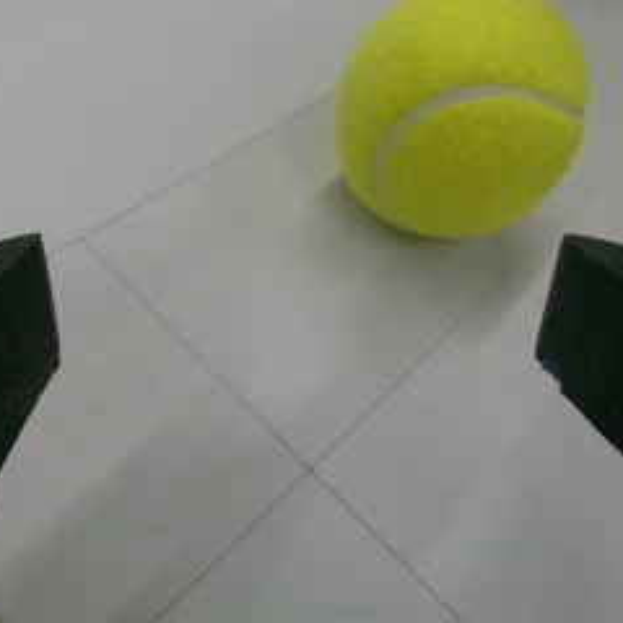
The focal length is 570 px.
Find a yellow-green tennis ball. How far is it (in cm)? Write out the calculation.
Pixel: (463, 86)
Opposite edges: (336, 119), (582, 119)
Size in pixels = 582 - 336 = 246 px
Real size ≈ 5.9 cm
Distance from the camera = focal length * real size / size in pixels = 570 * 5.9 / 246 = 13.7 cm
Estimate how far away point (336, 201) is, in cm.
18.1
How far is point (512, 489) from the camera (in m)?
0.131
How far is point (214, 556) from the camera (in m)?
0.117
